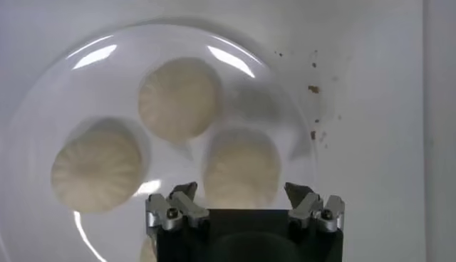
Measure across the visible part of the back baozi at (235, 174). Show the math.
Physical size ≈ 8.4 cm
Edges: (204, 174), (279, 174)
Apparent size = 279 − 204 = 75 px
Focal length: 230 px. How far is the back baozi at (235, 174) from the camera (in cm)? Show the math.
Distance from the camera = focal length × physical size ÷ apparent size = 230 × 8.4 ÷ 75 = 25.8 cm
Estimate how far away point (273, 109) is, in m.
0.257
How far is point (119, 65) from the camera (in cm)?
23.5
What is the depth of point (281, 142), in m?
0.261
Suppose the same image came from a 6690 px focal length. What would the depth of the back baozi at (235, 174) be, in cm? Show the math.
Distance from the camera = focal length × physical size ÷ apparent size = 6690 × 8.4 ÷ 75 = 749.3 cm
